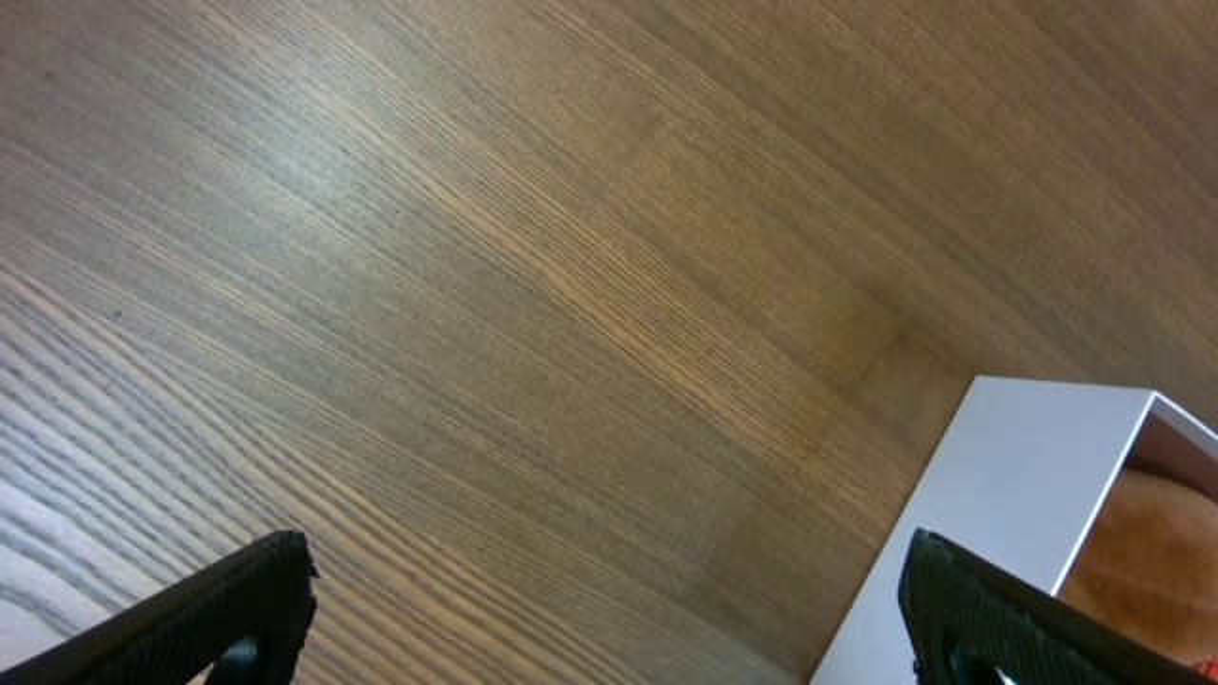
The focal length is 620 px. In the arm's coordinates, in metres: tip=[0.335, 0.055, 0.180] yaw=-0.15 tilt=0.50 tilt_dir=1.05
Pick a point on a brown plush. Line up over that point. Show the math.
Brown plush: at (1144, 573)
Spot straight below the gripper: (525, 420)
Gap right in the picture: about 0.259 m
Gap up in the picture: about -0.060 m
Picture right, in the arm's axes = (cos(yaw), sin(yaw)) = (cos(-0.15), sin(-0.15)) = (0.989, -0.149)
Picture up, in the arm's axes = (-sin(yaw), cos(yaw)) = (0.149, 0.989)
Move = gap right * picture right + gap up * picture up = 0.259 * (0.989, -0.149) + (-0.060) * (0.149, 0.989) = (0.247, -0.098) m
New position = tip + move = (0.335, 0.055) + (0.247, -0.098) = (0.582, -0.043) m
Distance to move = sqrt(0.247^2 + (-0.098)^2) = 0.266 m
Lined up already (within 0.02 m)? 0.266 >= 0.02, so no
